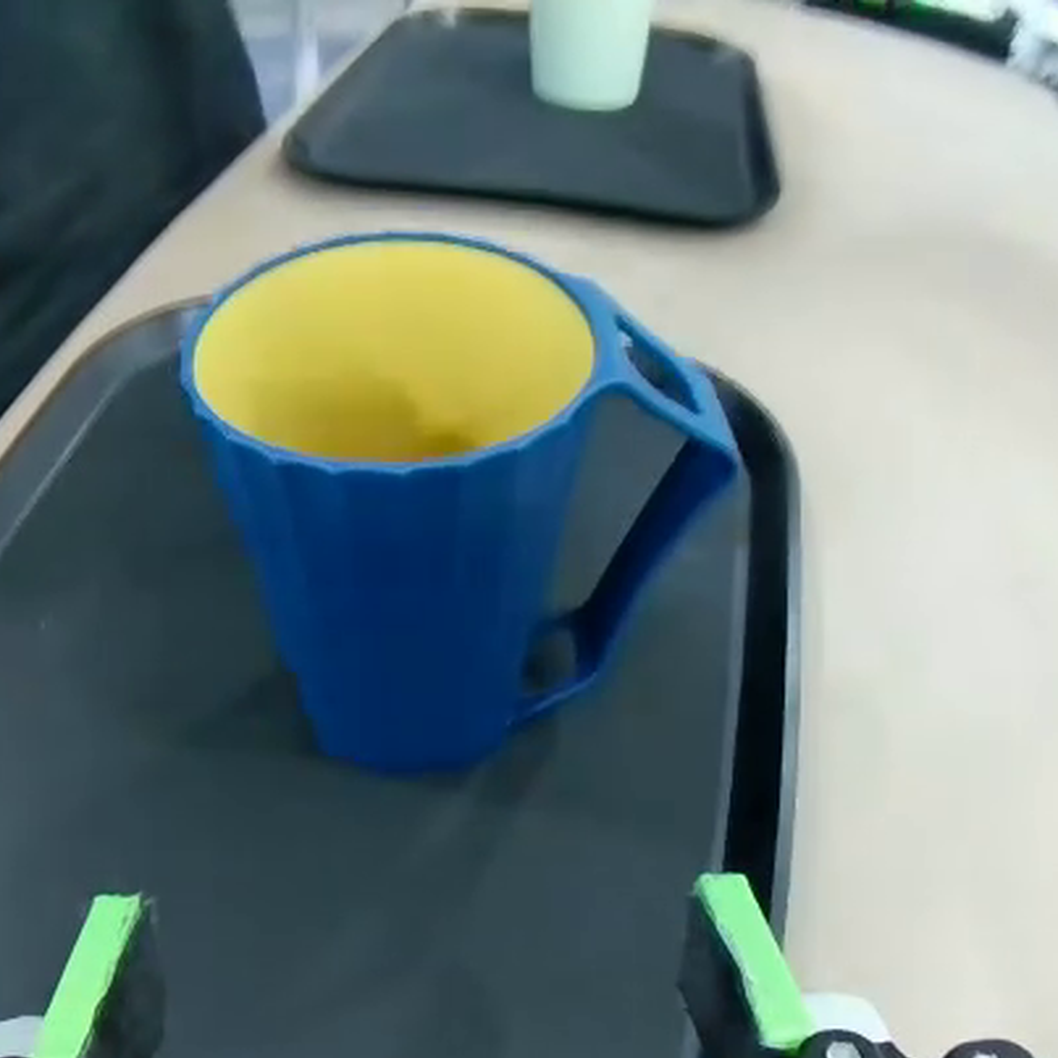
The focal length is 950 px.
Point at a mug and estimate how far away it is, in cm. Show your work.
Location: (397, 387)
Endpoints: (249, 555), (711, 387)
Size in pixels = √((711 − 249)² + (555 − 387)²) = 492 px
Actual size ≈ 10.3 cm
Distance = focal length × actual size ÷ size in pixels = 950 × 10.3 ÷ 492 = 19.9 cm
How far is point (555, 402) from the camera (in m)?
0.184
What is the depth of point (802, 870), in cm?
22.9
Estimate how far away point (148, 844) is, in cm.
23.3
